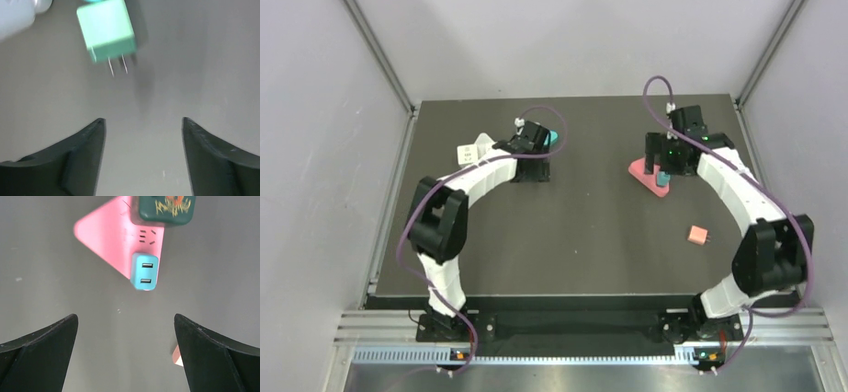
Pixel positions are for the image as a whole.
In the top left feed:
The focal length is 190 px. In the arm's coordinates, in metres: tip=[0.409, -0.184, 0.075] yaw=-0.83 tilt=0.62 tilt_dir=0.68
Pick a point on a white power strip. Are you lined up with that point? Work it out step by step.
White power strip: at (6, 8)
Spot straight below the gripper: (141, 102)
Error right in the image ≈ -0.081 m
Error up in the image ≈ 0.080 m
Image right, in the arm's axes = (cos(yaw), sin(yaw)) = (cos(-0.83), sin(-0.83)) = (0.675, -0.738)
Image up, in the arm's axes = (-sin(yaw), cos(yaw)) = (0.738, 0.675)
Move = error right × image right + error up × image up = -0.081 × (0.675, -0.738) + 0.080 × (0.738, 0.675) = (0.004, 0.114) m
Goal = tip + move = (0.409, -0.184) + (0.004, 0.114) = (0.413, -0.070) m
Distance to move = √(0.004² + 0.114²) = 0.114 m
Lined up (within 0.02 m)? 0.114 ≥ 0.02, so no
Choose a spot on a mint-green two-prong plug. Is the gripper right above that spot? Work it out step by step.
Mint-green two-prong plug: at (105, 28)
Spot straight below the gripper: (141, 102)
Error right in the image ≈ -0.029 m
Error up in the image ≈ 0.071 m
Image right, in the arm's axes = (cos(yaw), sin(yaw)) = (cos(-0.83), sin(-0.83)) = (0.675, -0.738)
Image up, in the arm's axes = (-sin(yaw), cos(yaw)) = (0.738, 0.675)
Move = error right × image right + error up × image up = -0.029 × (0.675, -0.738) + 0.071 × (0.738, 0.675) = (0.033, 0.069) m
Goal = tip + move = (0.409, -0.184) + (0.033, 0.069) = (0.442, -0.115) m
Distance to move = √(0.033² + 0.069²) = 0.076 m
Lined up (within 0.02 m)? 0.076 ≥ 0.02, so no
